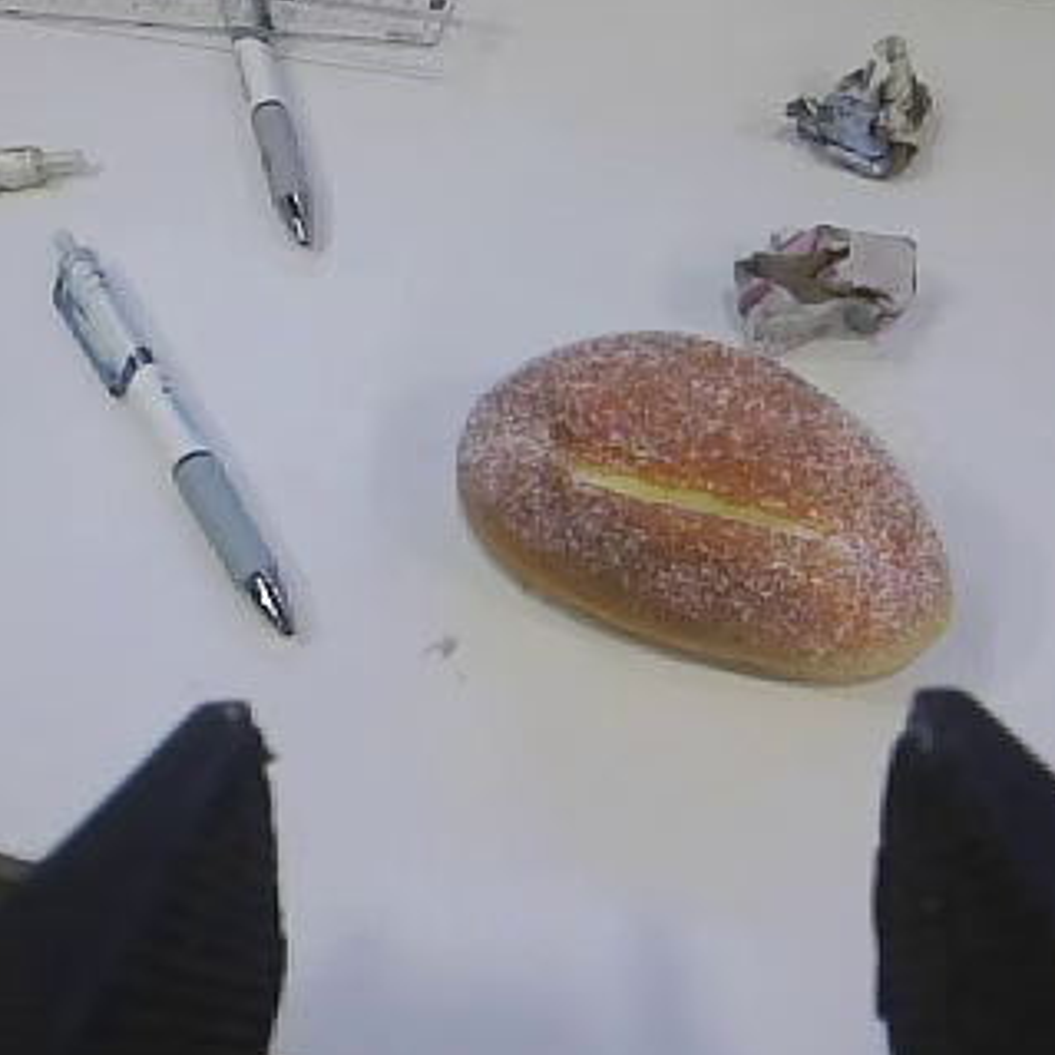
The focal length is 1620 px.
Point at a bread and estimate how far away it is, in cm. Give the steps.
Location: (676, 487)
Opposite edges: (470, 420), (947, 579)
Apparent span = sqrt((947 - 470)^2 + (579 - 420)^2) = 503 px
Physical span ≈ 11.1 cm
Depth = focal length * physical span / apparent span = 1620 * 11.1 / 503 = 35.7 cm
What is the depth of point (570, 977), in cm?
32.9
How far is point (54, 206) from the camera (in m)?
0.471
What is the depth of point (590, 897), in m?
0.339
